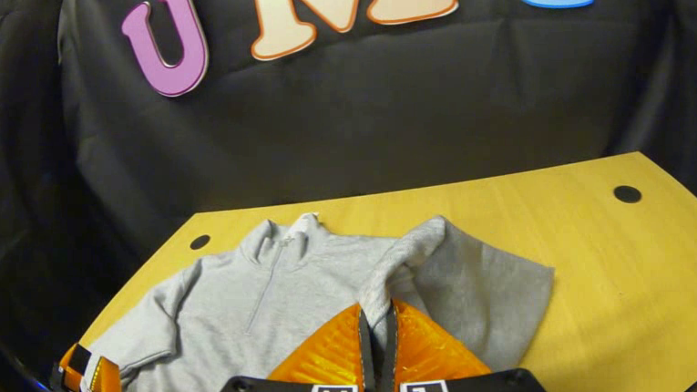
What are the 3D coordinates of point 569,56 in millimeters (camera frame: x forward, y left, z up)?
(373, -414, 292)

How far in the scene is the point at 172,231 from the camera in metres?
0.839

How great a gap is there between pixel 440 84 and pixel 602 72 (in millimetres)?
362

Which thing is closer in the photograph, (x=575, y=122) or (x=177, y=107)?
(x=575, y=122)

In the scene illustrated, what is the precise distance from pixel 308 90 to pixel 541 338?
567 millimetres

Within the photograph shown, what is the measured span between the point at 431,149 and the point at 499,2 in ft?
1.174

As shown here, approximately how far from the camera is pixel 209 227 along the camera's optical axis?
0.683 metres

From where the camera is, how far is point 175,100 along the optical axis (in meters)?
0.576

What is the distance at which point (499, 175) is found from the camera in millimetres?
544

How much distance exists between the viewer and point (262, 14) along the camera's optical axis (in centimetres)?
44.1

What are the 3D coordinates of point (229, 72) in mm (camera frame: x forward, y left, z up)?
(520, 253, 281)

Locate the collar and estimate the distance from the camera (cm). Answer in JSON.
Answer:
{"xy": [253, 246], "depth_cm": 49.8}

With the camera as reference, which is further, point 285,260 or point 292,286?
point 285,260

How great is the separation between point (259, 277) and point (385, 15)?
0.543 metres

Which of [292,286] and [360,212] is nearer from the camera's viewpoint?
[292,286]

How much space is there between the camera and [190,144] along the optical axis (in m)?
0.640

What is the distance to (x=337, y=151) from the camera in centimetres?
58.8

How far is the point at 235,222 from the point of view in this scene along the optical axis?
2.189 feet
